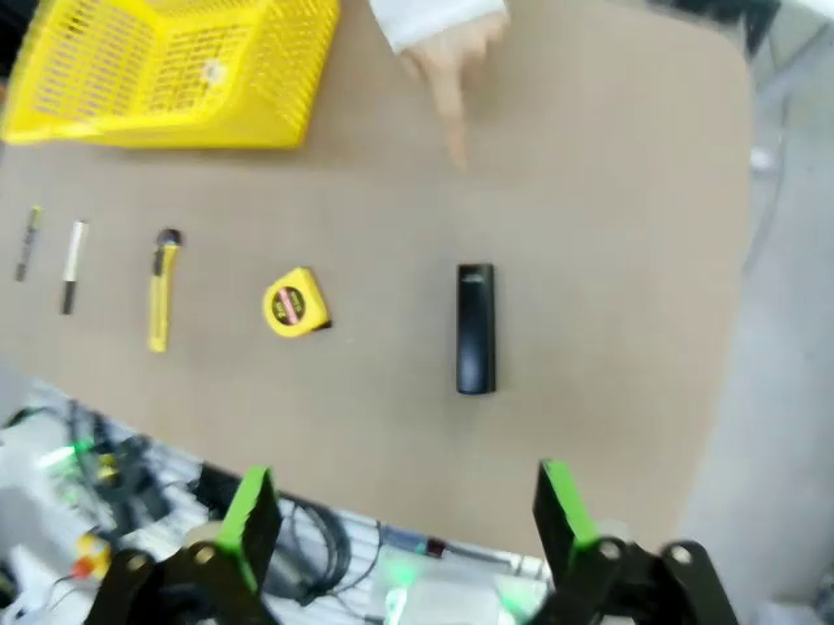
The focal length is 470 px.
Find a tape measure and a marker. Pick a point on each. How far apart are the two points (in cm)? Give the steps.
Tape measure: at (293, 302), depth: about 45.0 cm
Marker: at (71, 270), depth: about 54.4 cm
Difference across the image: about 37.5 cm
Depth difference = 54.4 - 45.0 = 9.4 cm
Straight-line distance = sqrt(difference across the image^2 + depth difference^2) = sqrt(37.5^2 + 9.4^2) = 38.7 cm
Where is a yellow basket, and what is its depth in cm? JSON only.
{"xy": [114, 72], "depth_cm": 45.8}
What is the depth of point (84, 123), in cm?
31.7
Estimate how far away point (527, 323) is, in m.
0.427
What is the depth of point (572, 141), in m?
0.412
